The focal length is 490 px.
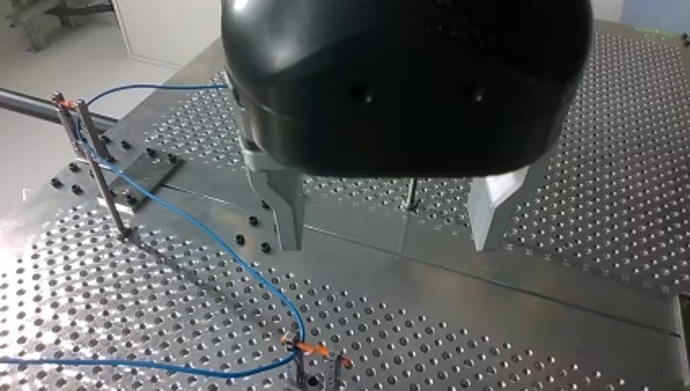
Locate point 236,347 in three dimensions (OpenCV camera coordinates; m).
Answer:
(-0.103, 0.124, 0.448)

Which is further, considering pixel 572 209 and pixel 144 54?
pixel 144 54

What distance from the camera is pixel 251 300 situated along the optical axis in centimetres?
48.5

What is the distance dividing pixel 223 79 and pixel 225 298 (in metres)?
0.409

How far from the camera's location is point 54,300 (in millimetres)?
474

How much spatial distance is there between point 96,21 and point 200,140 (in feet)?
6.717

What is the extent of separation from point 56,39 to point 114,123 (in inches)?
72.33

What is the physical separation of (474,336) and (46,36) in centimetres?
241.4

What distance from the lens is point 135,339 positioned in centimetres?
44.9

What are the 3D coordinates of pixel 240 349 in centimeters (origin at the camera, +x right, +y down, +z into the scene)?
(-10.0, 12.5, 44.7)

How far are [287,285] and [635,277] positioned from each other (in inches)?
14.44

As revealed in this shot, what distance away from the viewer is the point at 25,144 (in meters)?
1.677

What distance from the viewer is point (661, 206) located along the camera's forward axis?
1.981 feet

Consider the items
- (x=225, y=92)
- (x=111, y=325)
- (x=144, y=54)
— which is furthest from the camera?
(x=144, y=54)

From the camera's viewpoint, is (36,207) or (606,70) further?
(606,70)

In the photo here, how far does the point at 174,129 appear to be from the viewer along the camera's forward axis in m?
0.669

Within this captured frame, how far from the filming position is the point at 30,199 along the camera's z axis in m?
0.568

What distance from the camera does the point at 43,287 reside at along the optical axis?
483 millimetres

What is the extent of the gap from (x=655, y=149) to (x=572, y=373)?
39.7 cm

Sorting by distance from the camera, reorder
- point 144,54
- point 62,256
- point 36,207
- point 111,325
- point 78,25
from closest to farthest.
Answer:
point 111,325
point 62,256
point 36,207
point 144,54
point 78,25

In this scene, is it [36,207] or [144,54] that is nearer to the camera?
[36,207]

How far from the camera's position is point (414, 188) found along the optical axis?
56.9cm

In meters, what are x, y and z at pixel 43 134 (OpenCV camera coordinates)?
(-1.063, -0.264, 1.716)
